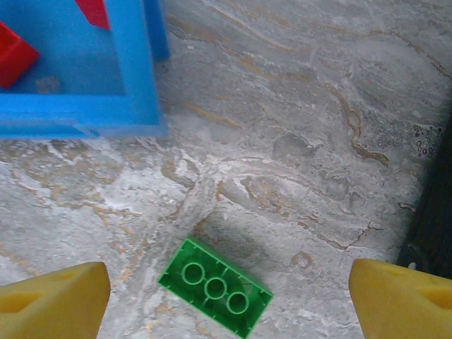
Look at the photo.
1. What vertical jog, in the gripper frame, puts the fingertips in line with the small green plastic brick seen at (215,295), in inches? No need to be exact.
3 inches down
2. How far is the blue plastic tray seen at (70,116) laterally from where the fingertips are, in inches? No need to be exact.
3 inches to the left
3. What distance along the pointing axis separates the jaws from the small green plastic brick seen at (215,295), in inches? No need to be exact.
2 inches
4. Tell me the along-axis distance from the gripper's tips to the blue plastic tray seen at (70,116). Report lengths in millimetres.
59 millimetres
